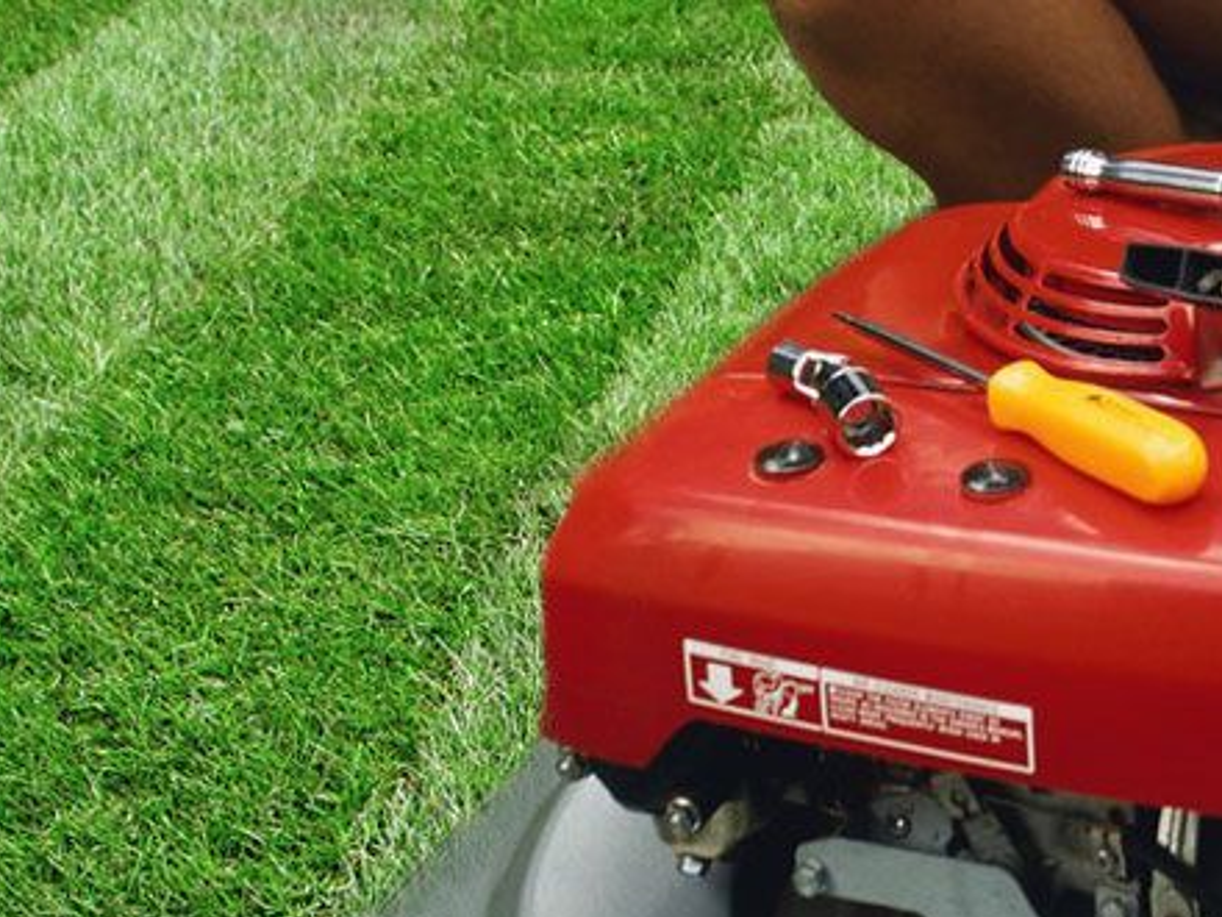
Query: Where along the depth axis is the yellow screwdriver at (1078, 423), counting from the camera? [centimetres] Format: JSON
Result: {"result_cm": 124.8}
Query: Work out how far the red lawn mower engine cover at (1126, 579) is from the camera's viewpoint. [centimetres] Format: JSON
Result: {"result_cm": 121.4}
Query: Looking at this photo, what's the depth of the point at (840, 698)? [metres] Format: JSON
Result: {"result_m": 1.256}
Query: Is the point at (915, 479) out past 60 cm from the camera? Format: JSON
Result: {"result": true}
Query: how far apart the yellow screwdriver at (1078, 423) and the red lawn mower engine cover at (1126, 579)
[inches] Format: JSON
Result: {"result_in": 2.4}
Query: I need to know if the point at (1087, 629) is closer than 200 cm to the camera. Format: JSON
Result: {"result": true}
